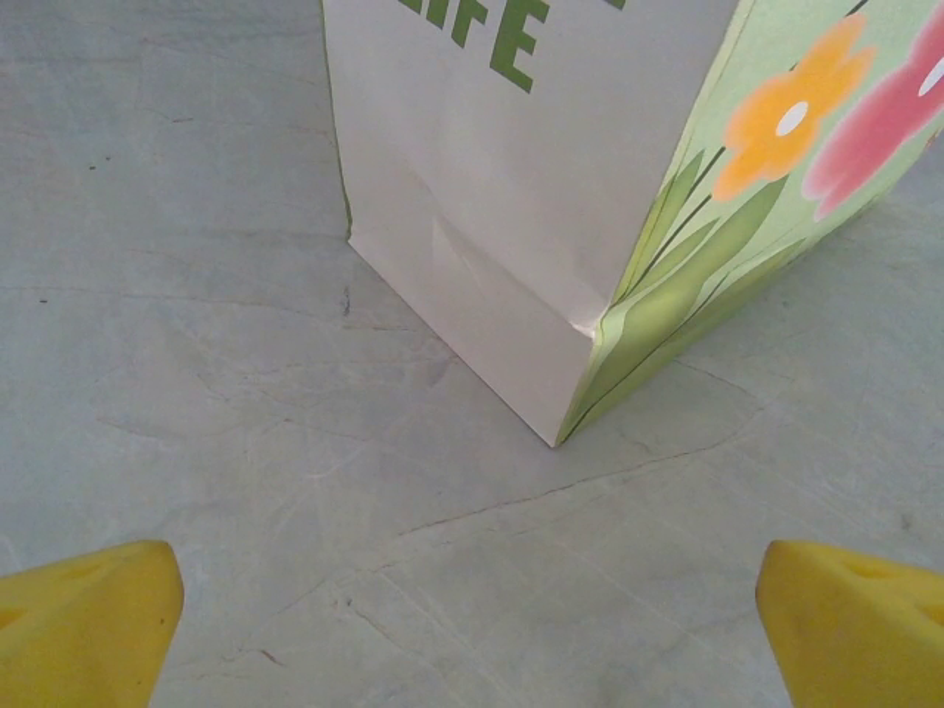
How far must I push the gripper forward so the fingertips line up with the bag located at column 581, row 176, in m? About 0.041 m.
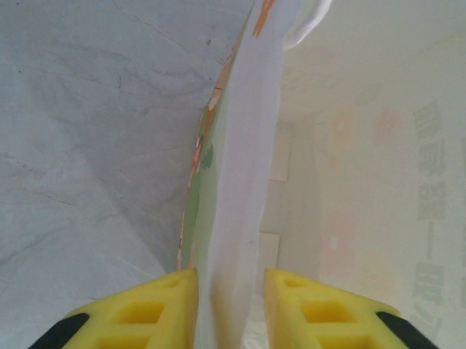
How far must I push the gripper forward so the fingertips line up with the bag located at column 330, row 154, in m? About 0.184 m.
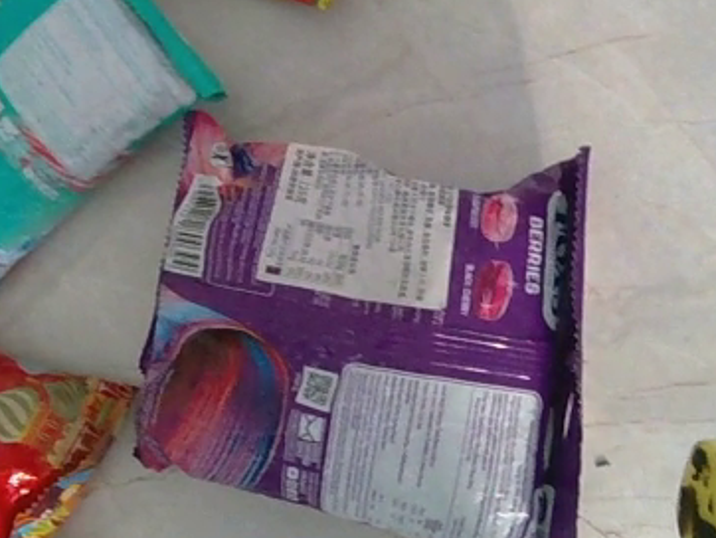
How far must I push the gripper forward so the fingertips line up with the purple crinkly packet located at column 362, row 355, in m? About 0.121 m.
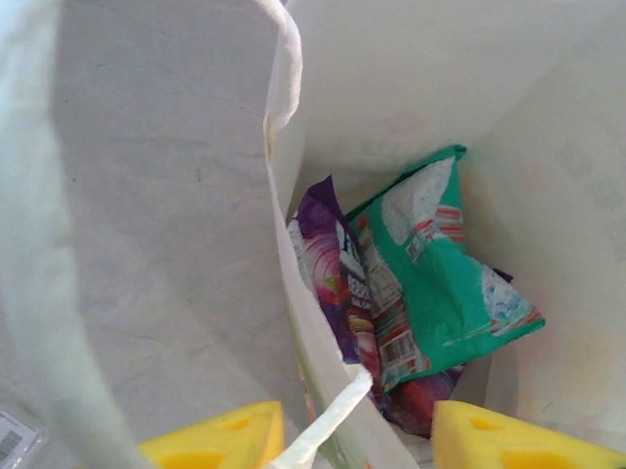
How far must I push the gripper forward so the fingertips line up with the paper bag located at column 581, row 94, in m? About 0.150 m.
